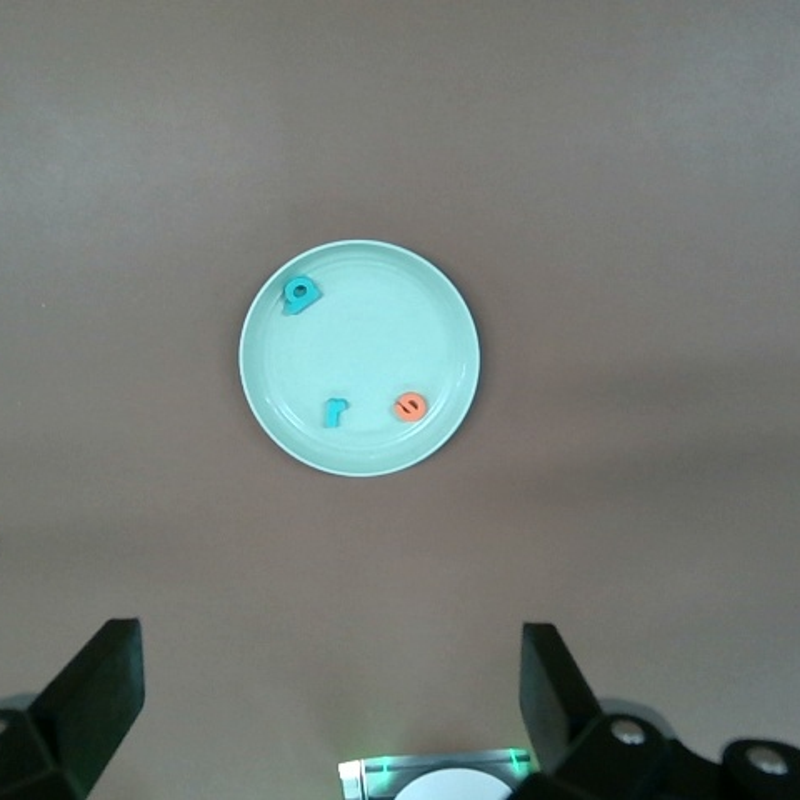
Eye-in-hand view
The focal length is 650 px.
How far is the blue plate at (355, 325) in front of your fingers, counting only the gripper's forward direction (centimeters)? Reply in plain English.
39.6 centimetres.
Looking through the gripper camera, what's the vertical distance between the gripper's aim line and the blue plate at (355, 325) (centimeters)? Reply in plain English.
Go 8.0 centimetres up.
